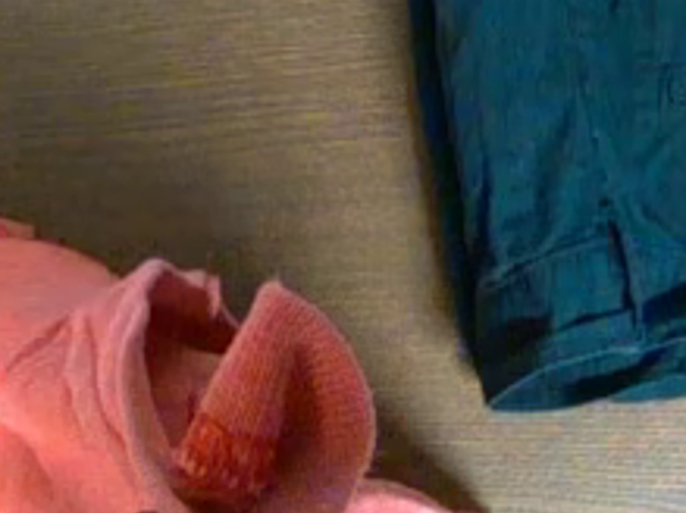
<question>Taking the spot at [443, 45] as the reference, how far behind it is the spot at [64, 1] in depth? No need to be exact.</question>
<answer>6cm.</answer>
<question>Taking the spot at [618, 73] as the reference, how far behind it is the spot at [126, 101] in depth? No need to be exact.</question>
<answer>6cm.</answer>
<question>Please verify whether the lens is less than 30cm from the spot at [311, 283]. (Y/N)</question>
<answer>N.</answer>
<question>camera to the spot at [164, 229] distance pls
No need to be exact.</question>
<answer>43cm.</answer>
